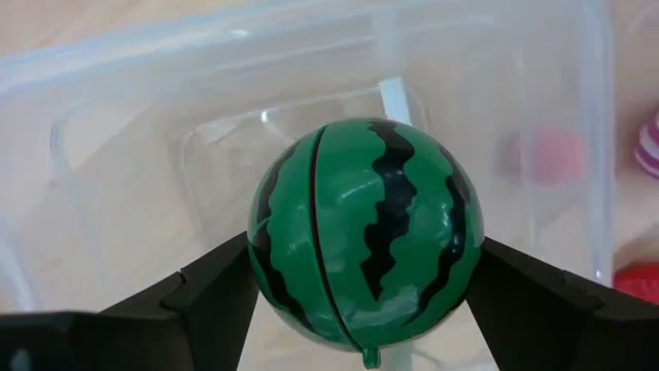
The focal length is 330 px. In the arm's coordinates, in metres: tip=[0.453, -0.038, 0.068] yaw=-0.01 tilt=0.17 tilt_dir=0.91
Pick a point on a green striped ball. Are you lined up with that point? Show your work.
Green striped ball: pixel (366, 237)
Spot straight below the gripper: (363, 247)
Gap right in the image ≈ -0.005 m
Gap up in the image ≈ 0.016 m
Image right, in the arm's axes = (cos(yaw), sin(yaw)) = (cos(-0.01), sin(-0.01)) = (1.000, -0.010)
Image up, in the arm's axes = (-sin(yaw), cos(yaw)) = (0.010, 1.000)
Move = gap right × image right + gap up × image up = -0.005 × (1.000, -0.010) + 0.016 × (0.010, 1.000) = (-0.005, 0.016) m
Target = tip + move = (0.453, -0.038) + (-0.005, 0.016) = (0.448, -0.022) m
Distance to move = √((-0.005)² + 0.016²) = 0.017 m
Lined up (within 0.02 m)? 0.017 < 0.02, so yes
